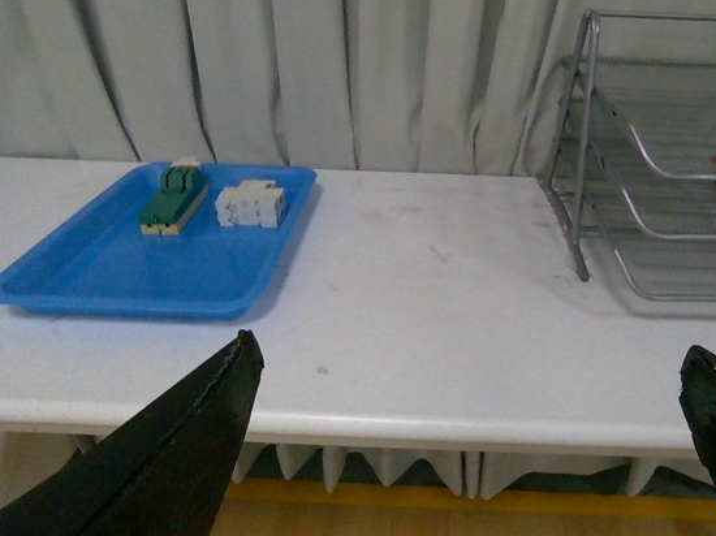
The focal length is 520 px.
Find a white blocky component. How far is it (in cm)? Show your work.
Position in the image: (250, 204)
Endpoints: (215, 204), (285, 204)
Apparent span = 285 - 215 = 70 px
Actual span ≈ 8.6 cm
Distance from the camera = focal length * actual span / apparent span = 520 * 8.6 / 70 = 63.9 cm
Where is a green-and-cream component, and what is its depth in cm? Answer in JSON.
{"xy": [173, 199], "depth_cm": 66.5}
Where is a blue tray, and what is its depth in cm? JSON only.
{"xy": [119, 264], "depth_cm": 58.0}
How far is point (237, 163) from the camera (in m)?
0.796
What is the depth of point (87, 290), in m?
0.542
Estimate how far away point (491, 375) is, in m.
0.452
